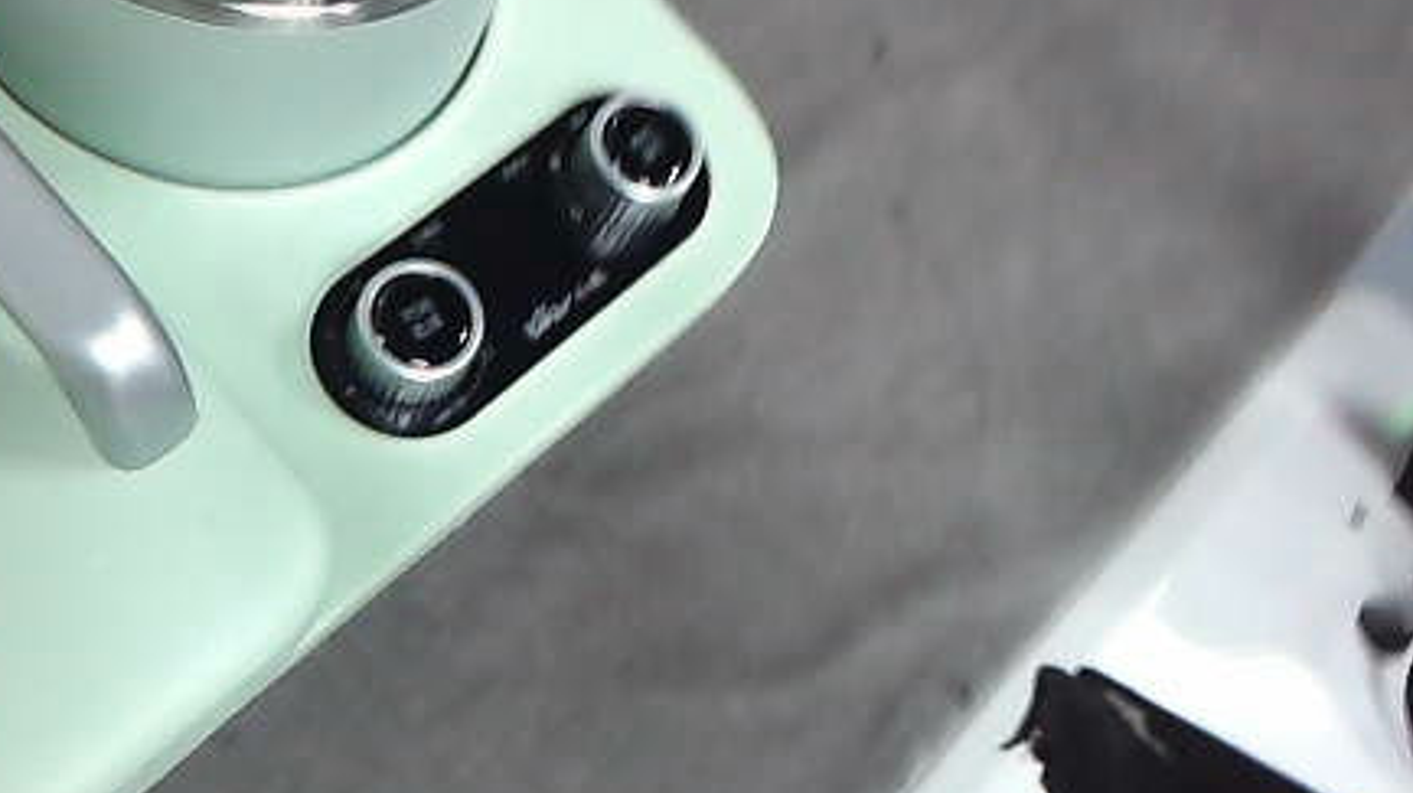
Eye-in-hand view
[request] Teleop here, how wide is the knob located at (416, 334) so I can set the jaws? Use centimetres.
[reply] ~3 cm
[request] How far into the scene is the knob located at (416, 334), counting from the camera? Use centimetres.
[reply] ~37 cm
